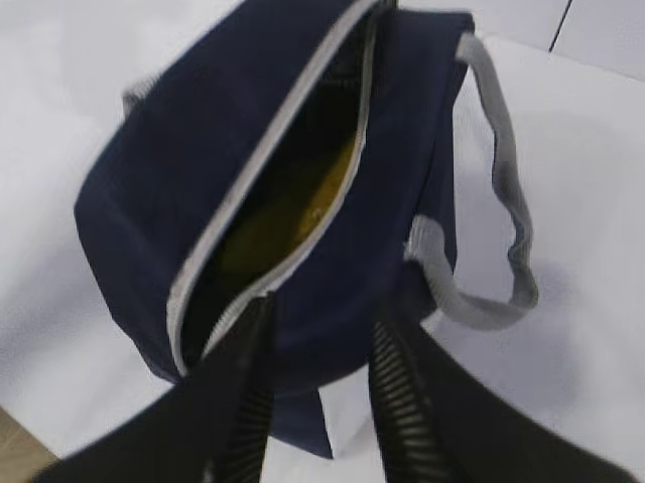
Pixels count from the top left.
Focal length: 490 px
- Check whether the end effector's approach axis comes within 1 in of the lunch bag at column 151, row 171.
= no
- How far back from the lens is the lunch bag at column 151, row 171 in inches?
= 7.9
